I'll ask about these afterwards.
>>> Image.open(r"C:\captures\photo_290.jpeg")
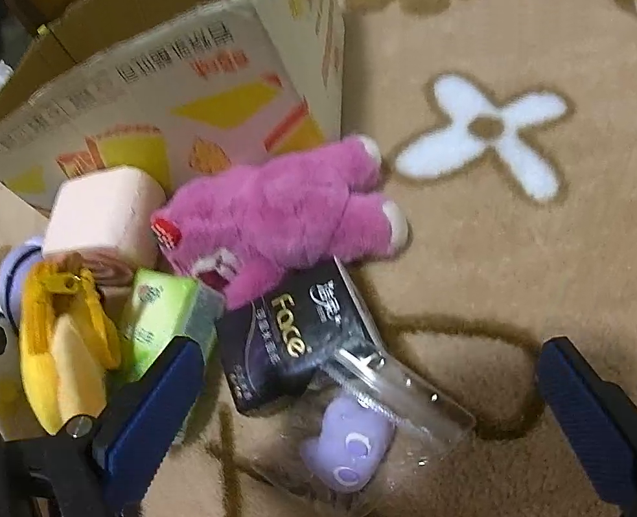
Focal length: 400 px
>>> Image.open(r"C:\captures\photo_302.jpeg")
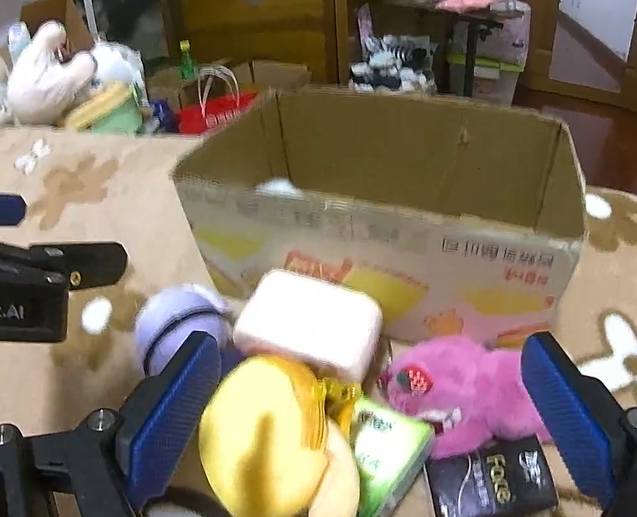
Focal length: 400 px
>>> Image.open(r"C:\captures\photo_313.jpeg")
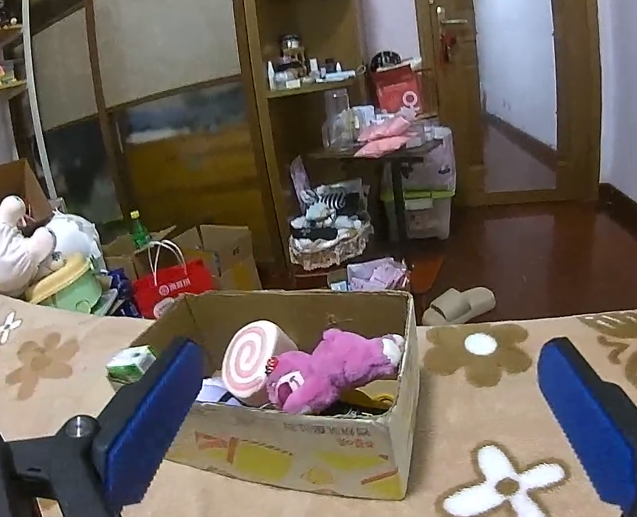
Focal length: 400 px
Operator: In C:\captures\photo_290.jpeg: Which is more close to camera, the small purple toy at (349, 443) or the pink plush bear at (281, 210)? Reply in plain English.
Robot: The small purple toy is nearer.
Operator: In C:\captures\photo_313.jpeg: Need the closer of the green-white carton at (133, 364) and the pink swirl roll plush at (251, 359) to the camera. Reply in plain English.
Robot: Looks like the green-white carton.
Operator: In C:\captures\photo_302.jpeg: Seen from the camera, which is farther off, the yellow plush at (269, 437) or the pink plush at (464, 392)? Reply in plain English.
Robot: I think the pink plush.
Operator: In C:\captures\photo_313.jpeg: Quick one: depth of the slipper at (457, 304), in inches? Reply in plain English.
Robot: Maybe 43.3in.
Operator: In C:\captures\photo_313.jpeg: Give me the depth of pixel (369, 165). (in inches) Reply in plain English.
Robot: Approximately 63.1in.
